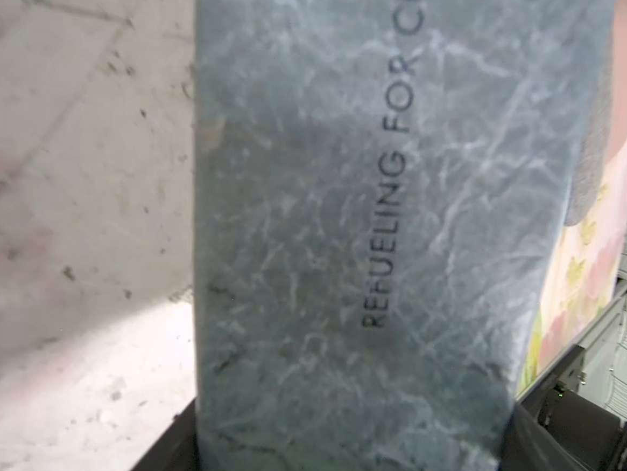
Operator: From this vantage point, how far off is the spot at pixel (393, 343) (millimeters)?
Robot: 75 millimetres
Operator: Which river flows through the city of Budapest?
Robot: The Danube flows through Budapest.
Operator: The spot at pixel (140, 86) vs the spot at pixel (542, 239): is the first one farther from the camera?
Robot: yes
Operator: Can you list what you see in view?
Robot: A marbled grey item with lettering, a scuffed whitish surface, a floral-patterned area, dark gripper parts
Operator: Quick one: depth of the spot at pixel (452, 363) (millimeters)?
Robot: 76 millimetres
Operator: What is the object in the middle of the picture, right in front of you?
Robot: It's a flat grey-blue item with a marbled, creased-looking surface and dark printed lettering, possibly a case or pouch.
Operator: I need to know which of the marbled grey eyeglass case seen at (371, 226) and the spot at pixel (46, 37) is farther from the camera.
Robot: the spot at pixel (46, 37)
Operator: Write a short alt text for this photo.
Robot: Close-up of a marbled grey item printed with the words "REFUELING FOR", above a scuffed pale surface.
